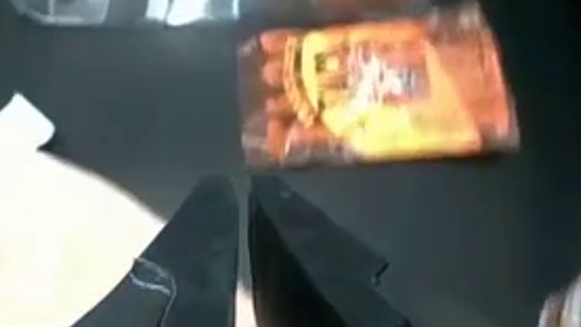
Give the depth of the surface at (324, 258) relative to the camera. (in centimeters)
Approximately 7.8 centimetres.
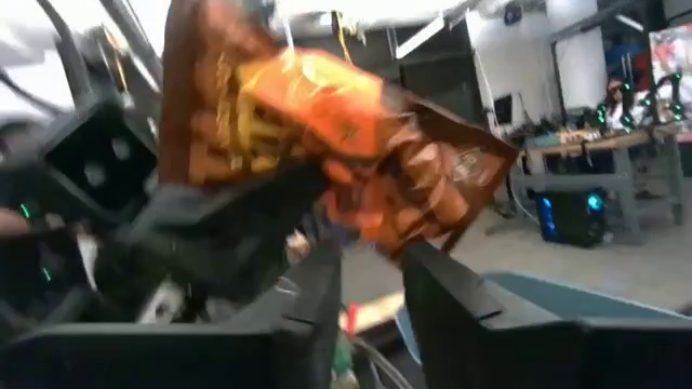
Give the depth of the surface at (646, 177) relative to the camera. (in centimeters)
Approximately 302.5 centimetres.
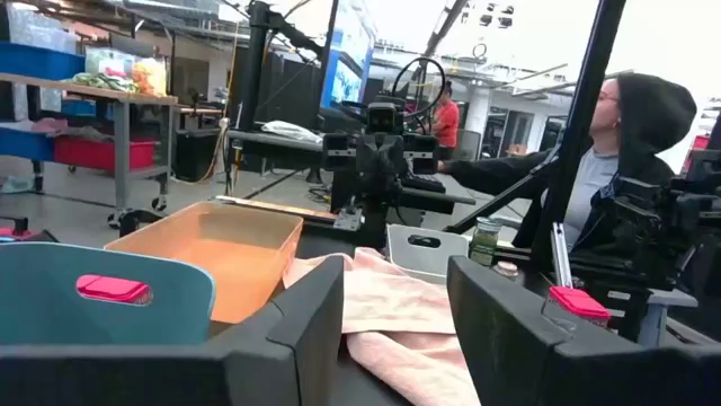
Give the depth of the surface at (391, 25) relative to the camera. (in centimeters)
Approximately 380.3 centimetres.
